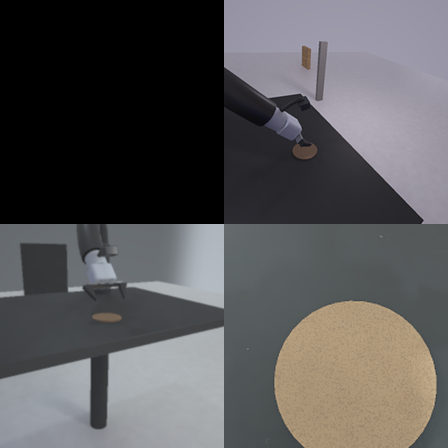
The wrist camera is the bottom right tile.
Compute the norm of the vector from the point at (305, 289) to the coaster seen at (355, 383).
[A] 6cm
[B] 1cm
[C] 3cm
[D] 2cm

A

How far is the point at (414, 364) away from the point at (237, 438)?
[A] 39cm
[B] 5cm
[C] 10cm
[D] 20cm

C

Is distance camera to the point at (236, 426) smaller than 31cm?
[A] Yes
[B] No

A

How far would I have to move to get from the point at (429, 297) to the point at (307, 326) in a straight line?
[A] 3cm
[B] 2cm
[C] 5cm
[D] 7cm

D

